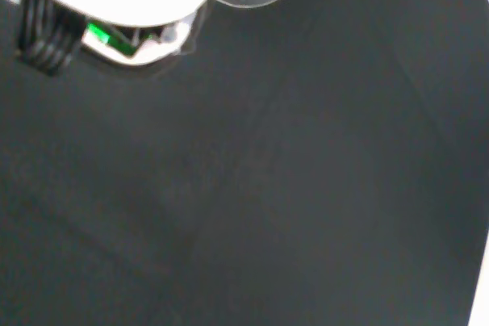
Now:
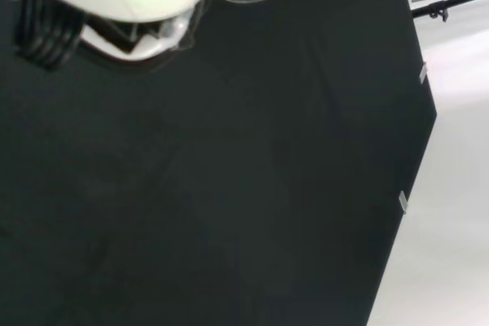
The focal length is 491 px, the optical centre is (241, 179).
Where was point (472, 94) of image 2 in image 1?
out of view
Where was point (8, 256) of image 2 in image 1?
[97, 262]
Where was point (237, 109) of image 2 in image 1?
[302, 95]
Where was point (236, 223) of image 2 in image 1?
[316, 213]
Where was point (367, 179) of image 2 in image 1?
[452, 154]
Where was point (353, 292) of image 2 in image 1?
[452, 276]
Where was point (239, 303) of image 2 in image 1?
[330, 295]
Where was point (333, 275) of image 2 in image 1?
[428, 260]
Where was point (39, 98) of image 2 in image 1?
[108, 106]
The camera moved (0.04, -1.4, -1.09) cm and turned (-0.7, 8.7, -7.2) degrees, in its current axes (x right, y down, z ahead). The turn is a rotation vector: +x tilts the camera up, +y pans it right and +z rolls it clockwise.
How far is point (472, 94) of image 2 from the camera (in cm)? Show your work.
Match in image 1: out of view, so can't triangulate
Depth by eye ≈ 102.0 cm
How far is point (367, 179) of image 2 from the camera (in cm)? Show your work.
Match in image 1: (452, 154)
Lens distortion: small
With the camera's turn undone = (452, 154) rotated by (0.7, -8.7, 7.2) degrees = (370, 170)
Parallax in y = 170 - 179 = -9 px, too small to triangulate
Depth by eye ≈ 77.6 cm
